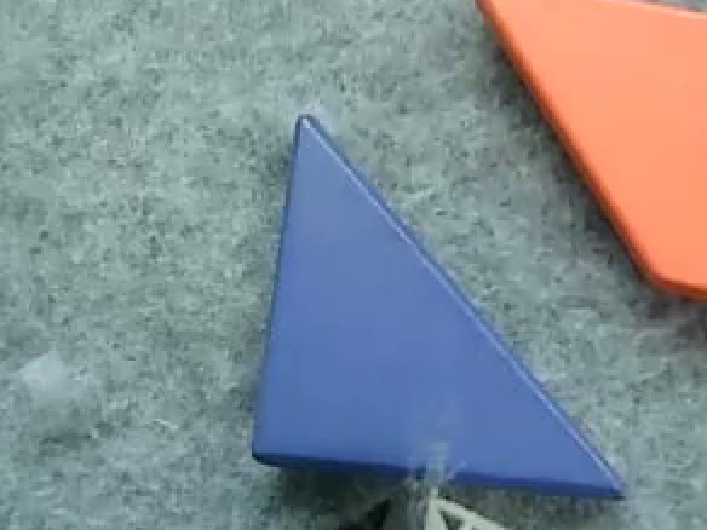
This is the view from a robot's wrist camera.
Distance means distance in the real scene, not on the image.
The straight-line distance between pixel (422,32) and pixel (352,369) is 5.0 cm.
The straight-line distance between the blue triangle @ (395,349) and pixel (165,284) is 3.7 cm.
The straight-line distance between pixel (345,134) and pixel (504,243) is 2.7 cm.
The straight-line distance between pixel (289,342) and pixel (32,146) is 5.2 cm.
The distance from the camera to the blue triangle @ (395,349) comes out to 13.3 cm.
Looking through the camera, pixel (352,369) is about 13.4 cm away.
